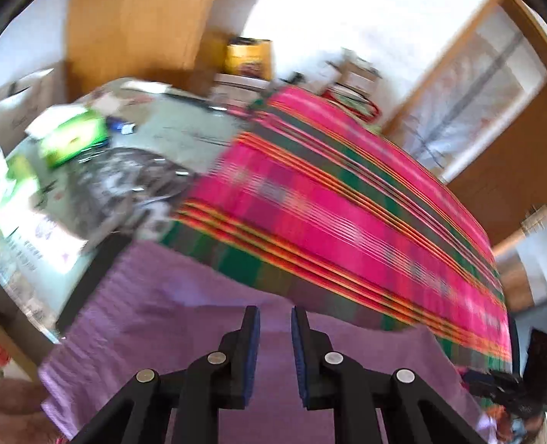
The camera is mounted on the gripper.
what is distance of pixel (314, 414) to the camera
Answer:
127 millimetres
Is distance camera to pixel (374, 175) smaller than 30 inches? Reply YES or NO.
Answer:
YES
